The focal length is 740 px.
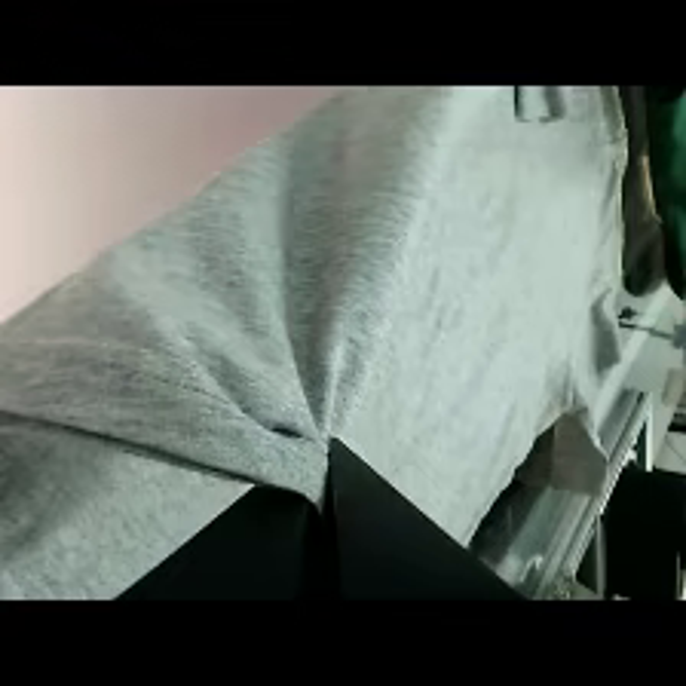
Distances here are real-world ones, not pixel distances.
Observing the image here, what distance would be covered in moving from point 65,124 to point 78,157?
0.035 ft

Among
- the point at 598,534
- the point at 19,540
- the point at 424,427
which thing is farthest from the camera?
the point at 598,534

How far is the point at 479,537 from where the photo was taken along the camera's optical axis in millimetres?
571

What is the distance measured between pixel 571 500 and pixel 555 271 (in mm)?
257

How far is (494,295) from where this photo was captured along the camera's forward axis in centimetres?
50.9

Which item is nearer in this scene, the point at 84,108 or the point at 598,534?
the point at 84,108

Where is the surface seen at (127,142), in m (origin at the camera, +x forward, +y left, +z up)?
(0.248, 0.065, 0.072)

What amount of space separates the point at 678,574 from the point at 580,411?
0.712 feet

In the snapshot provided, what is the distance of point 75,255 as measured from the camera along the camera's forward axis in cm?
23.8

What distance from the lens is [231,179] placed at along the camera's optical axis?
28.9 centimetres

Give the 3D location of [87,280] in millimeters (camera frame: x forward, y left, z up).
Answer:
(239, 75, 24)

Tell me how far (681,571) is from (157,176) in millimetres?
707

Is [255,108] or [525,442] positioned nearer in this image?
[255,108]

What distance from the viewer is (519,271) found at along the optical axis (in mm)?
536

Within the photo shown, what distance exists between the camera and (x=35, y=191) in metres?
0.224

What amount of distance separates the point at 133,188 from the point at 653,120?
2.170 feet

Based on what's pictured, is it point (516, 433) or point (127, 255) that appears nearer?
point (127, 255)

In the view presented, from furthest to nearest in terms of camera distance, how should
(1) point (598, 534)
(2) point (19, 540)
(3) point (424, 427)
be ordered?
1. (1) point (598, 534)
2. (3) point (424, 427)
3. (2) point (19, 540)

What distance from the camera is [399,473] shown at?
1.418ft

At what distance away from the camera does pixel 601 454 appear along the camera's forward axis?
2.352ft

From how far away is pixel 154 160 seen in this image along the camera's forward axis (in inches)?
10.18

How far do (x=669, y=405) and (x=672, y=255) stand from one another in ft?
1.057

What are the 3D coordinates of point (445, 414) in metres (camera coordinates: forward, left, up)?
(0.472, -0.081, -0.039)
